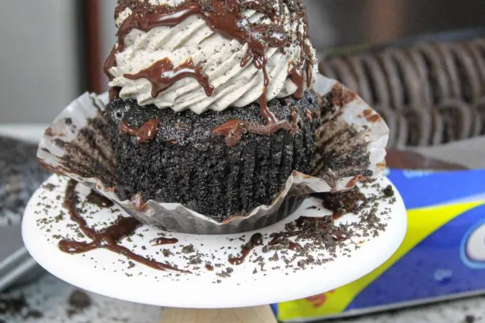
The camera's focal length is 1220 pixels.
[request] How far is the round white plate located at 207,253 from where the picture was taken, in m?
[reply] 0.360
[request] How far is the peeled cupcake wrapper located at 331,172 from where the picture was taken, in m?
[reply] 0.387
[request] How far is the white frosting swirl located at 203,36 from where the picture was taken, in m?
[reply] 0.362
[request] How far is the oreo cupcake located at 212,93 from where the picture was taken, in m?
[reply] 0.362
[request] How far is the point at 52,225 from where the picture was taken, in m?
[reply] 0.372
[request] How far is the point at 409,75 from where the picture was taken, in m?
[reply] 0.552
